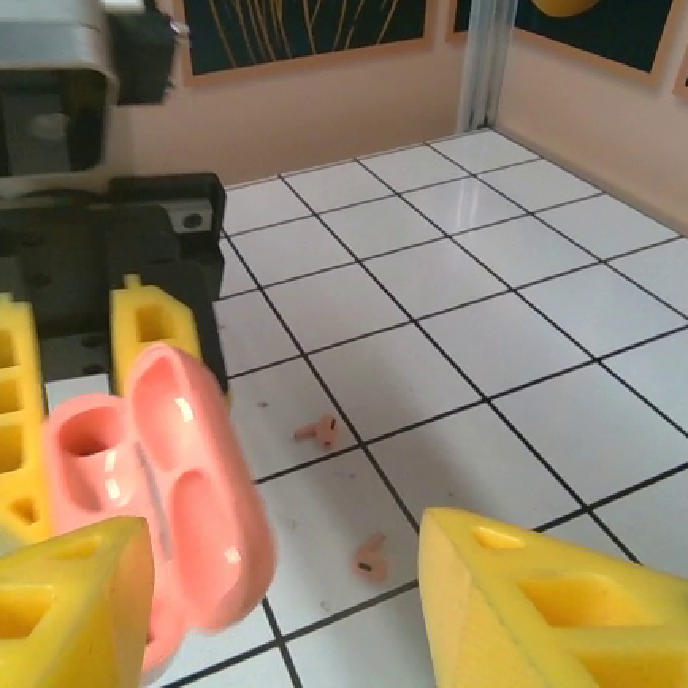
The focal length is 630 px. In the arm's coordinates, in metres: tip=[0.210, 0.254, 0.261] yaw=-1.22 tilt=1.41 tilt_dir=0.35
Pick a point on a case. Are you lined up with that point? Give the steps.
Case: at (183, 514)
Where the gripper would land, going straight down: below the picture
Gap right in the picture ≈ -0.019 m
Gap up in the picture ≈ 0.022 m
Picture right, in the arm's axes = (cos(yaw), sin(yaw)) = (cos(-1.22), sin(-1.22)) = (0.344, -0.939)
Picture up, in the arm's axes = (-sin(yaw), cos(yaw)) = (0.939, 0.344)
Move = gap right · picture right + gap up · picture up = -0.019 · (0.344, -0.939) + 0.022 · (0.939, 0.344) = (0.014, 0.025) m
Goal = tip + move = (0.210, 0.254) + (0.014, 0.025) = (0.224, 0.279) m
Distance to move = √(0.014² + 0.025²) = 0.029 m
Lined up (within 0.02 m)? 0.029 ≥ 0.02, so no
